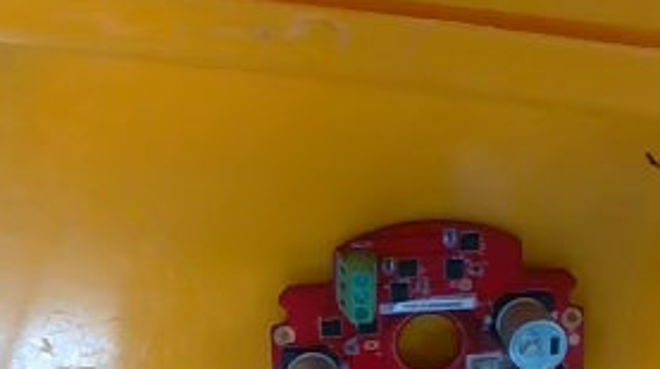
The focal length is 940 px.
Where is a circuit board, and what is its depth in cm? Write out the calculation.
Location: (408, 358)
Opposite edges: (272, 363), (582, 363)
Size in the image = 582 − 272 = 310 px
True size ≈ 9.1 cm
Depth = focal length × true size / size in the image = 940 × 9.1 / 310 = 27.6 cm
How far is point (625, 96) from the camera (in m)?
0.19
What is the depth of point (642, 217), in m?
0.27
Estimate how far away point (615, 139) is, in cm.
26.3
